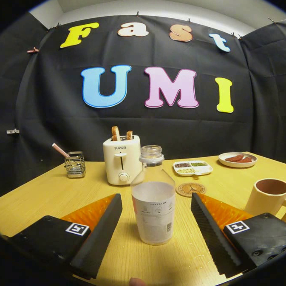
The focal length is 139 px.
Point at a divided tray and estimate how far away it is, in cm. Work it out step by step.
Location: (192, 168)
Edge pixels: (173, 169), (212, 167)
Size in pixels = sqrt((212 - 173)**2 + (169 - 167)**2) = 39 px
True size ~ 16.5 cm
Distance from the camera = focal length * true size / size in pixels = 139 * 16.5 / 39 = 58.8 cm
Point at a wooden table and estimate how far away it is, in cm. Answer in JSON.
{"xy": [52, 197], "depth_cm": 30.9}
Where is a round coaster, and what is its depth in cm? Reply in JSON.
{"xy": [191, 189], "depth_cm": 41.3}
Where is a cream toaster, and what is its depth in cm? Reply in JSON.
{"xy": [121, 160], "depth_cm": 41.2}
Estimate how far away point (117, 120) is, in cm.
75.0
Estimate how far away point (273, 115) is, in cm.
83.7
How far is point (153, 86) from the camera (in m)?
0.773
